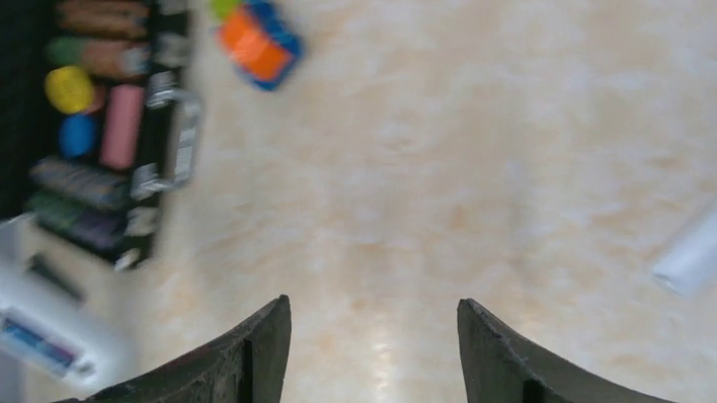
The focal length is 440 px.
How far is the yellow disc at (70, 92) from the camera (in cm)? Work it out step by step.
Real span ≈ 5.1 cm
Edges: (62, 67), (77, 111)
Span in pixels = sqrt((77 - 62)^2 + (111 - 67)^2) = 46 px
Distance from the camera = focal length * real span / span in pixels = 440 * 5.1 / 46 = 48.8 cm
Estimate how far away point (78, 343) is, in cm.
24.0
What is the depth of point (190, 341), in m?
0.470
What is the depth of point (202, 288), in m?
0.462
